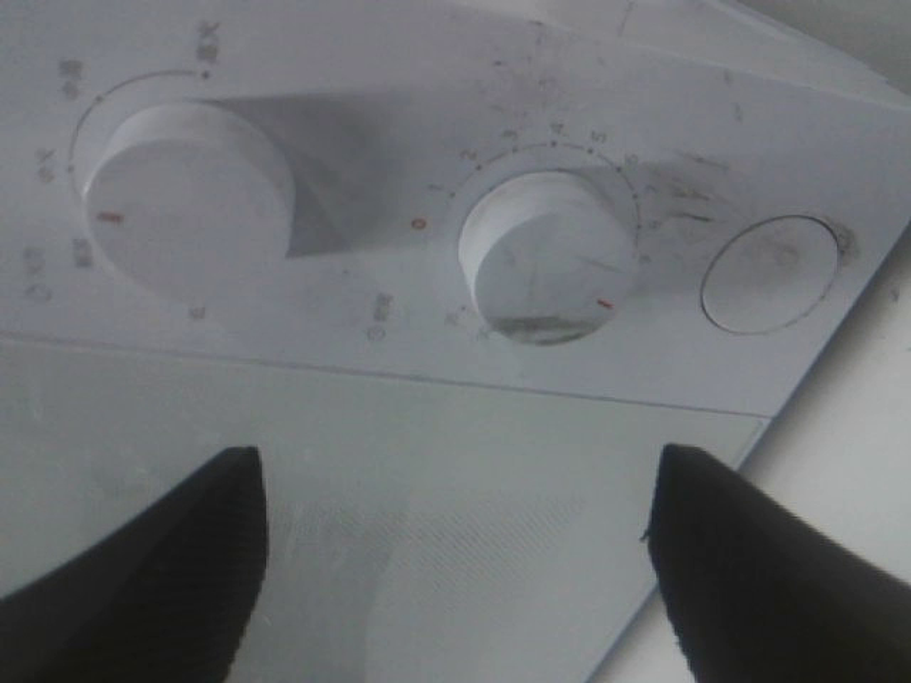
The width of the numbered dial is 4 centimetres.
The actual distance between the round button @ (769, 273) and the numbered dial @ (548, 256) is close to 7 centimetres.
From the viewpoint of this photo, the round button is 18 centimetres away.
